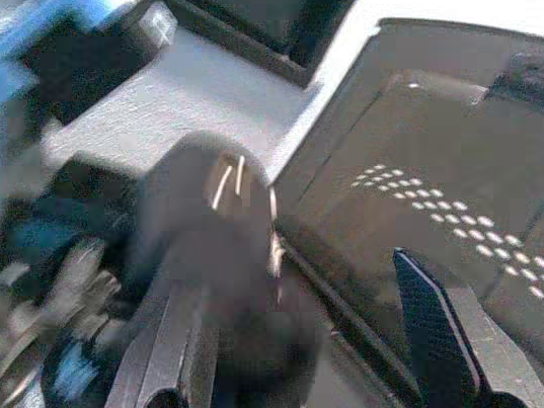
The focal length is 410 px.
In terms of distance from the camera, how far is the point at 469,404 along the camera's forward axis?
0.223 feet

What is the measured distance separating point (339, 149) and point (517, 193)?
0.570 feet

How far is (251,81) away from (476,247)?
0.336 metres

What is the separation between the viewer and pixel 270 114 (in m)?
0.578

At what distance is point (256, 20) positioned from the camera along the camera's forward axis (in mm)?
530

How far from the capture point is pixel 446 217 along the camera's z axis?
14.01 inches

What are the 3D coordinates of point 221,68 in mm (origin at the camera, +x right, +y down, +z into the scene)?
(-61, -165, 495)

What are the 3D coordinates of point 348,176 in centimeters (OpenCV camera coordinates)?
(8.0, -2.8, 42.4)

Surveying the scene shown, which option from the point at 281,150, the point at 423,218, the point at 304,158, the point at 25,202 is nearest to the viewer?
the point at 25,202

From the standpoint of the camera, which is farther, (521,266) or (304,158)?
(304,158)

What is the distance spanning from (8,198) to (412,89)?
0.367 meters

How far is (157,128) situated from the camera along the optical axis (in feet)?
1.615

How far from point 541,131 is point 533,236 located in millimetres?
80

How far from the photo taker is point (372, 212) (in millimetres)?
405

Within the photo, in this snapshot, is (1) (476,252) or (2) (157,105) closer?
(1) (476,252)

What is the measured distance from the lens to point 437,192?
1.191 ft

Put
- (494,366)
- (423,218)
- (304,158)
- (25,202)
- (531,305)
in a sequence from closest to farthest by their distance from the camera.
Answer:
(494,366) → (25,202) → (531,305) → (423,218) → (304,158)

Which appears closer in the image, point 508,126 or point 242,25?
point 508,126

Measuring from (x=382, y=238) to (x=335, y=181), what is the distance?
0.078 m

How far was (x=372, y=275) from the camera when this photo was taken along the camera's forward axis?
0.399 metres

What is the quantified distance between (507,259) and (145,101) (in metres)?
0.395

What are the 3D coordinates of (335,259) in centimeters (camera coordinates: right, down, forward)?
(6.7, 5.8, 42.6)

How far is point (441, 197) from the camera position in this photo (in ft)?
1.183
